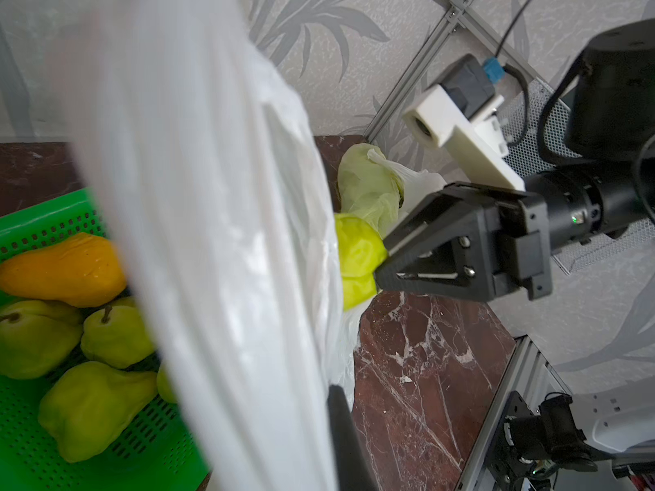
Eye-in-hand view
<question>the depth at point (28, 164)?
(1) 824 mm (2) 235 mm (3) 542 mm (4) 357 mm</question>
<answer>4</answer>
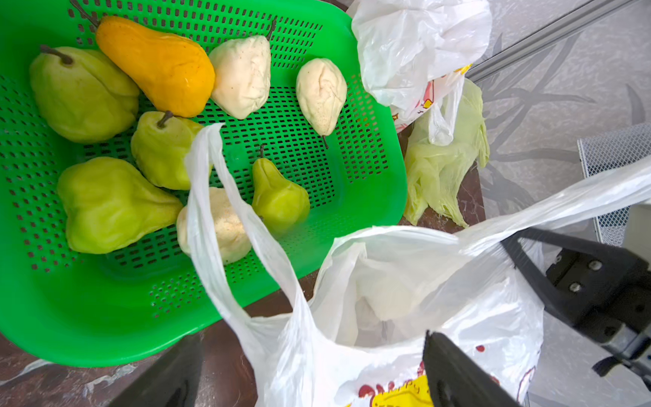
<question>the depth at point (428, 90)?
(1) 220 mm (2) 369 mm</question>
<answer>2</answer>
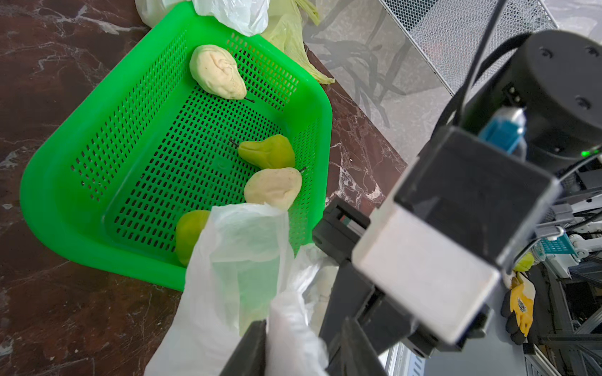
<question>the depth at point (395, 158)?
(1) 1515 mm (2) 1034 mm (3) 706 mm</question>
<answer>3</answer>
